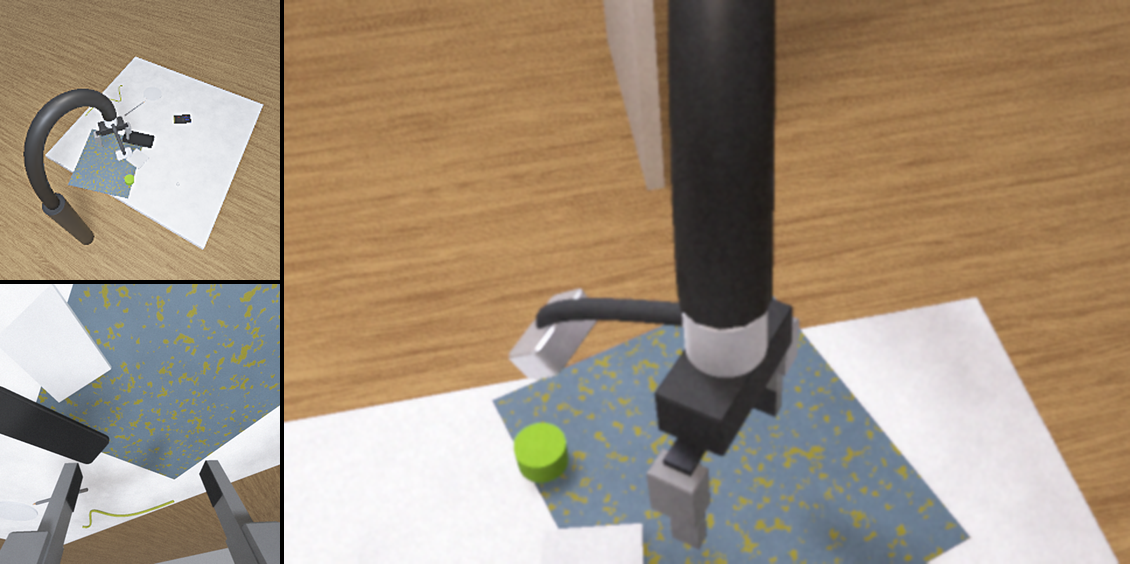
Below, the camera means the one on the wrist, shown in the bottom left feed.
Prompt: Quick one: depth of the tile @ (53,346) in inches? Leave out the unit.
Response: 5.3

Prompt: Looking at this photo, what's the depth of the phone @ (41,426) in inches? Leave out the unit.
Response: 7.5

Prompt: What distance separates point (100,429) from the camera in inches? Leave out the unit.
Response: 8.2

